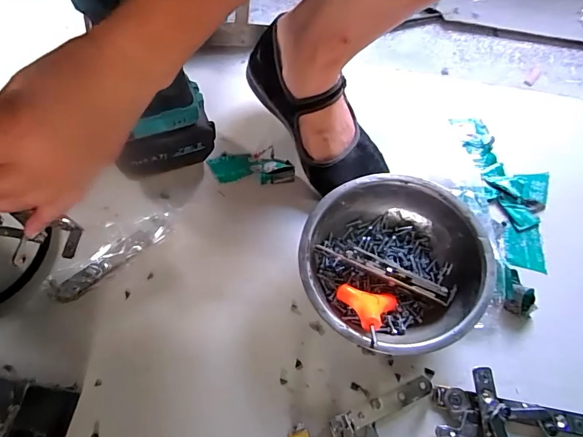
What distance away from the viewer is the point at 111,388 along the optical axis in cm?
37.3

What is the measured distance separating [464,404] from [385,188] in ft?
0.75

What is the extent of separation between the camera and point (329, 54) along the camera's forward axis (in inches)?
15.99

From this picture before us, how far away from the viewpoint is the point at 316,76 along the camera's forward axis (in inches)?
16.94

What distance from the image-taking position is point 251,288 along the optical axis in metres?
0.43

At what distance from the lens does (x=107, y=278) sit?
419mm

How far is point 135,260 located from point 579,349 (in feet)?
1.95

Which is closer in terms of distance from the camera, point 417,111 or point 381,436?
point 381,436

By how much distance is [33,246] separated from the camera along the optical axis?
43.3 cm

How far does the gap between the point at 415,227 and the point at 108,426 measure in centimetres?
38.4

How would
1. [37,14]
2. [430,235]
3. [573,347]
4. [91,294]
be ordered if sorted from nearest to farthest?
[91,294] → [430,235] → [573,347] → [37,14]

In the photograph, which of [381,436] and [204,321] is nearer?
[381,436]

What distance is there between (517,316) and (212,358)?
0.32 m

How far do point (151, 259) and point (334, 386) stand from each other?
24.1 centimetres

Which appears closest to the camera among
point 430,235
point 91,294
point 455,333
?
point 455,333

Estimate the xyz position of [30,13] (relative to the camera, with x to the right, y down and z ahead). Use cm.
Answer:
(-44.7, -34.7, 68.0)

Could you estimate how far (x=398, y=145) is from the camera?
61.9cm

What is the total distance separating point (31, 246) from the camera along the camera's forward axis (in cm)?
43.2

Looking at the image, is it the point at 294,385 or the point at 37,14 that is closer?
the point at 294,385

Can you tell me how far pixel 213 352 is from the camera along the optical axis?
397 mm

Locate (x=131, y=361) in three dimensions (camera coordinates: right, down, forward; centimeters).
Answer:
(-16.7, 14.8, 38.8)

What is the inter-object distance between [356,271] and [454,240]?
10.5cm

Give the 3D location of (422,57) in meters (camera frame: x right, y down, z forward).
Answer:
(0.187, -0.232, 0.633)
